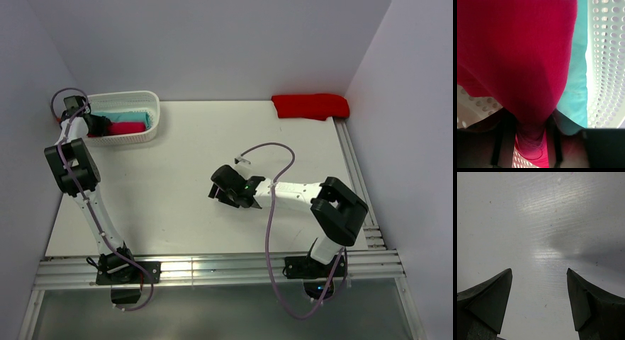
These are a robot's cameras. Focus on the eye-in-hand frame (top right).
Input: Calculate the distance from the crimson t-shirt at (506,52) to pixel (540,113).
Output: Just about 4.8 cm.
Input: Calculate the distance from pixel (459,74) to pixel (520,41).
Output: Just about 5.5 cm.
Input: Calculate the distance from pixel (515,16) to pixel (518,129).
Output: Just about 8.3 cm.
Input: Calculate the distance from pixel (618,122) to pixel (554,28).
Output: Just about 25.7 cm.
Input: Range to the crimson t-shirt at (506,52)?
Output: Estimated at 6.7 cm.
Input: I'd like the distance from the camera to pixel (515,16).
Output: I'd say 6.3 cm.
